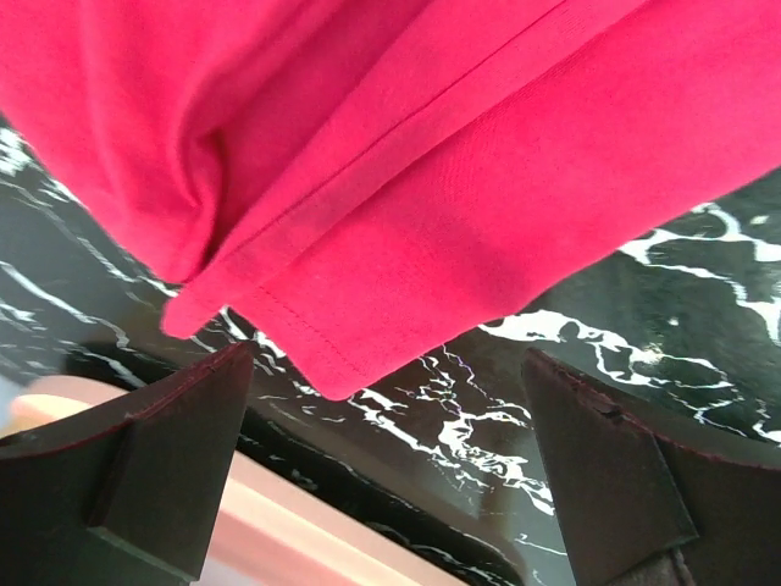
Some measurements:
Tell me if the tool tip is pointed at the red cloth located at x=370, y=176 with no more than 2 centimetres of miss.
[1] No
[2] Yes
1
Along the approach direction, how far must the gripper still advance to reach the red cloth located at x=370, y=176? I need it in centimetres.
3.0 centimetres.
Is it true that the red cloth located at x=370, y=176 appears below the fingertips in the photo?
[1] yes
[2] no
2
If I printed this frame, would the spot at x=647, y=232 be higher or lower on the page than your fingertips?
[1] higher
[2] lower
1
